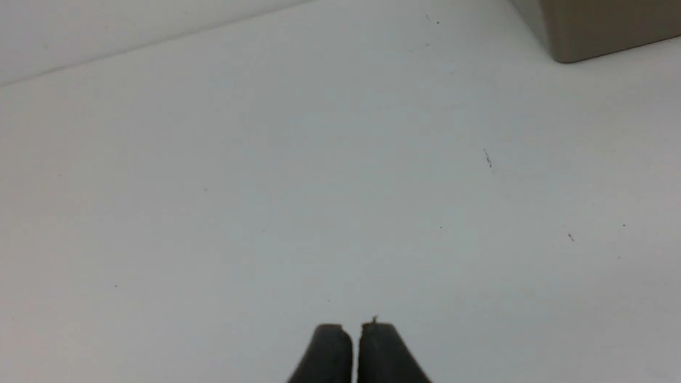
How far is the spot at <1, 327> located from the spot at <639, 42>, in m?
Approximately 0.390 meters.
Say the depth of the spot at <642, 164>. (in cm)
Approximately 33.2 centimeters.
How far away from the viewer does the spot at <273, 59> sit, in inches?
Approximately 19.8 inches.
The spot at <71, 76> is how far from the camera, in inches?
Approximately 21.9 inches.
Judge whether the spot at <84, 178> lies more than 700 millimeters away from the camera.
No.
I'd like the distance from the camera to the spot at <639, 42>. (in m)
Approximately 0.389 meters.
